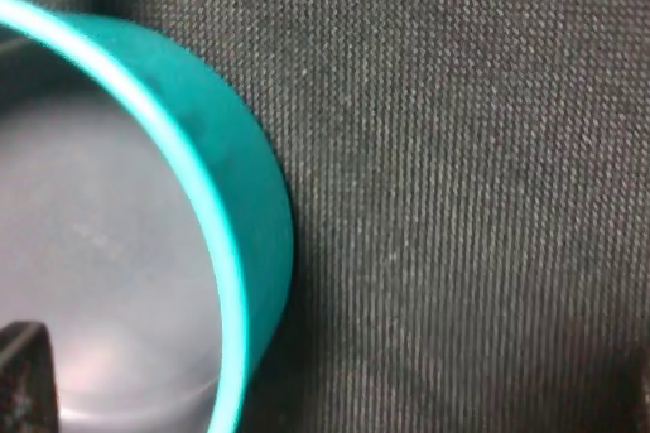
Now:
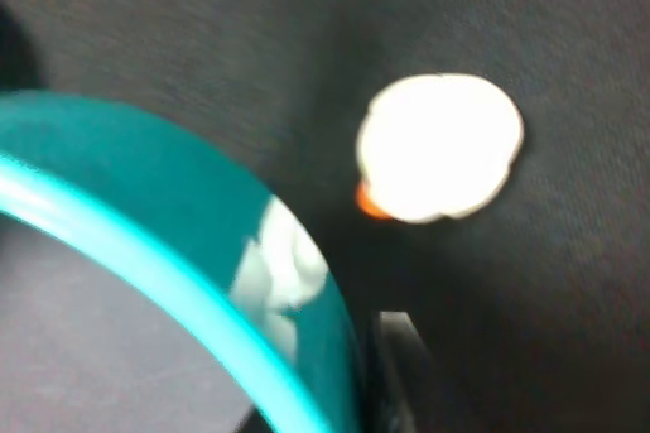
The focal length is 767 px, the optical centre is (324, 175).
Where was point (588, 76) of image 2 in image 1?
out of view
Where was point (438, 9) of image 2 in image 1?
out of view
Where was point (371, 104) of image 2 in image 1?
out of view
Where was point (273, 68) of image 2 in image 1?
out of view
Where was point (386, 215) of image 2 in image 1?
out of view
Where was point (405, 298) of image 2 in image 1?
out of view
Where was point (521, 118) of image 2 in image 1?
out of view
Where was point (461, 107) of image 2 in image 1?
out of view
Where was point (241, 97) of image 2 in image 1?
out of view
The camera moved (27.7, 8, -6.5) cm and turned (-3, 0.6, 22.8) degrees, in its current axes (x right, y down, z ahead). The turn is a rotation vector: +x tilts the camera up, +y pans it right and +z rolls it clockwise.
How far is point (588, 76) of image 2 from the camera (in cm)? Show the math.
Same point in image 1: out of view, so can't triangulate
Depth by eye: about 24.7 cm
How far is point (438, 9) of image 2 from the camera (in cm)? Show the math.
Same point in image 1: out of view, so can't triangulate
Depth by eye: about 24.3 cm
